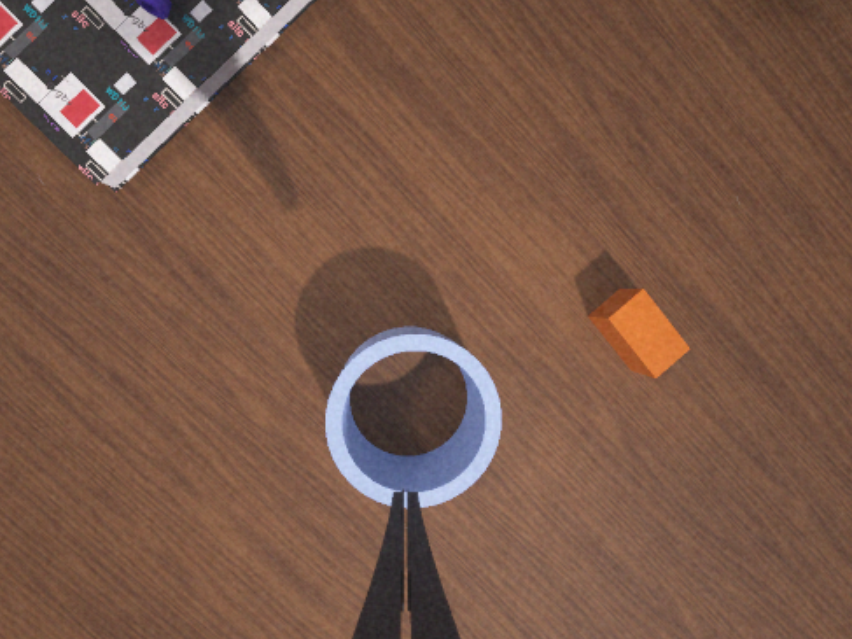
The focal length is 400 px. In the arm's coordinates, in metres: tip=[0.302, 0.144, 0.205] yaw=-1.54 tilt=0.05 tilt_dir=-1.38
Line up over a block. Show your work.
Block: at (639, 331)
Spot straight below the gripper: (395, 407)
Gap right in the image ~ 0.146 m
Gap up in the image ~ 0.050 m
Image right, in the arm's axes = (cos(yaw), sin(yaw)) = (cos(-1.54), sin(-1.54)) = (0.031, -1.000)
Image up, in the arm's axes = (-sin(yaw), cos(yaw)) = (1.000, 0.031)
Move = gap right * image right + gap up * image up = 0.146 * (0.031, -1.000) + 0.050 * (1.000, 0.031) = (0.055, -0.144) m
Target = tip + move = (0.302, 0.144) + (0.055, -0.144) = (0.357, 0.000) m
Length of the move = sqrt(0.055**2 + (-0.144)**2) = 0.154 m
Already lined up (within 0.02 m)? 0.154 >= 0.02, so no
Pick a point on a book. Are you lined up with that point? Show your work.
Book: at (91, 32)
Spot straight below the gripper: (395, 407)
Gap right in the image ~ -0.164 m
Gap up in the image ~ 0.215 m
Image right, in the arm's axes = (cos(yaw), sin(yaw)) = (cos(-1.54), sin(-1.54)) = (0.031, -1.000)
Image up, in the arm's axes = (-sin(yaw), cos(yaw)) = (1.000, 0.031)
Move = gap right * image right + gap up * image up = -0.164 * (0.031, -1.000) + 0.215 * (1.000, 0.031) = (0.210, 0.171) m
Target = tip + move = (0.302, 0.144) + (0.210, 0.171) = (0.512, 0.315) m
Length of the move = sqrt(0.210**2 + 0.171**2) = 0.271 m
Lined up (within 0.02 m)? 0.271 >= 0.02, so no
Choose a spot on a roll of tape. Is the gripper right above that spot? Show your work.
Roll of tape: at (432, 466)
Spot straight below the gripper: (395, 407)
Gap right in the image ~ 0.021 m
Gap up in the image ~ -0.030 m
Image right, in the arm's axes = (cos(yaw), sin(yaw)) = (cos(-1.54), sin(-1.54)) = (0.031, -1.000)
Image up, in the arm's axes = (-sin(yaw), cos(yaw)) = (1.000, 0.031)
Move = gap right * image right + gap up * image up = 0.021 * (0.031, -1.000) + (-0.030) * (1.000, 0.031) = (-0.029, -0.022) m
Target = tip + move = (0.302, 0.144) + (-0.029, -0.022) = (0.273, 0.122) m
Length of the move = sqrt((-0.029)**2 + (-0.022)**2) = 0.036 m
Lined up (within 0.02 m)? 0.036 >= 0.02, so no
